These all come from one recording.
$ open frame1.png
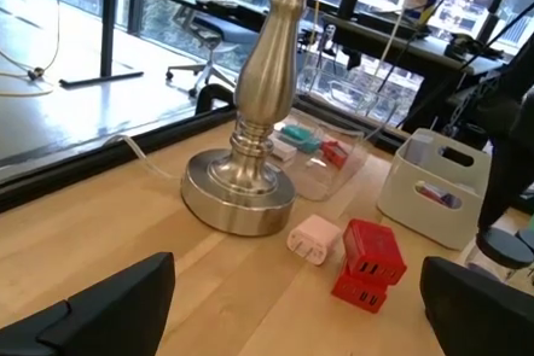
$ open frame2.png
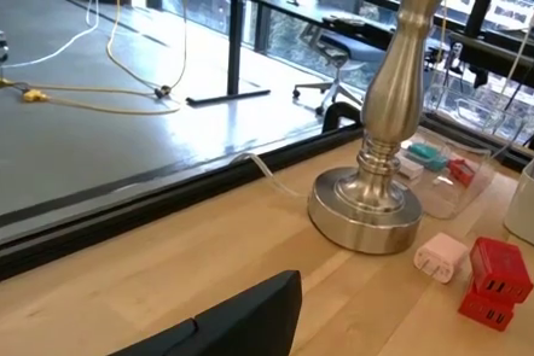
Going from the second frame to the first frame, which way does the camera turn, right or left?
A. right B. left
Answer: A.
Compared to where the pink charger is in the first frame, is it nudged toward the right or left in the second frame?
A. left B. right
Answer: B.
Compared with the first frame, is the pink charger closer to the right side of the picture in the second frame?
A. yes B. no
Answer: A.
